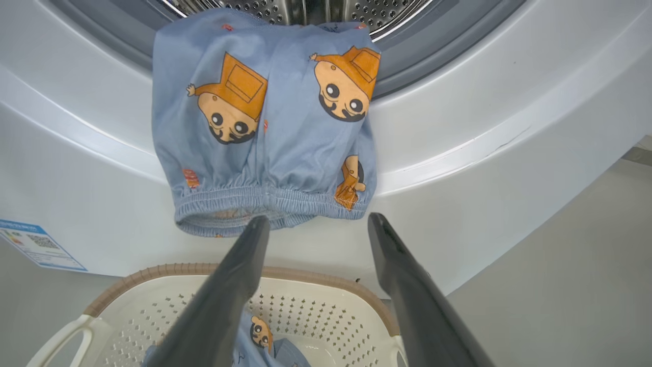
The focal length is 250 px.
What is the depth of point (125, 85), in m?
0.16
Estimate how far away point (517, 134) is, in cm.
17.7
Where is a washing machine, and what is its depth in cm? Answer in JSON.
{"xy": [458, 128], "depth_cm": 18.7}
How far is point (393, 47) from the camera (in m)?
0.16
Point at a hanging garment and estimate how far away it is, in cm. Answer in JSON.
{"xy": [284, 148], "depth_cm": 15.5}
